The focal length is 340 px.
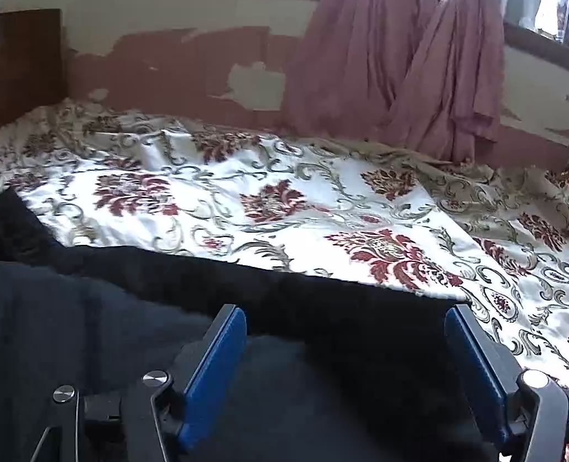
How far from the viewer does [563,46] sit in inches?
28.18

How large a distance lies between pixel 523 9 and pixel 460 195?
0.732 metres

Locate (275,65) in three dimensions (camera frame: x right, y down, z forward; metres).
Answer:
(-0.047, -0.543, 1.033)

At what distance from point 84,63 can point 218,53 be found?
2.278 ft

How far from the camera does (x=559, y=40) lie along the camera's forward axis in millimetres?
735

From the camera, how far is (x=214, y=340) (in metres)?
0.100

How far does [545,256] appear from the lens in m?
0.613

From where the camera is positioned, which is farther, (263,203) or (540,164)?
(540,164)

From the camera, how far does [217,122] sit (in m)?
1.170

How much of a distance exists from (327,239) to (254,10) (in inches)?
35.80

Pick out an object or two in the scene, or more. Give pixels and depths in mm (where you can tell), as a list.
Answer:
- large dark navy jacket [63,335]
- floral bedspread [340,203]: 703 mm

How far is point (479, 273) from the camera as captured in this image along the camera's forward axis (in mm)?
473

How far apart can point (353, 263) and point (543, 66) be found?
100.7 cm

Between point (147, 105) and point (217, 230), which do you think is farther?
point (147, 105)

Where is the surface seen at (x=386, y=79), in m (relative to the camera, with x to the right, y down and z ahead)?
(0.289, -0.451, 0.906)

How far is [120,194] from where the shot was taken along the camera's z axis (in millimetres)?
539

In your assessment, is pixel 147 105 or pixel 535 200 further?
pixel 147 105

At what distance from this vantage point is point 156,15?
1.037 metres
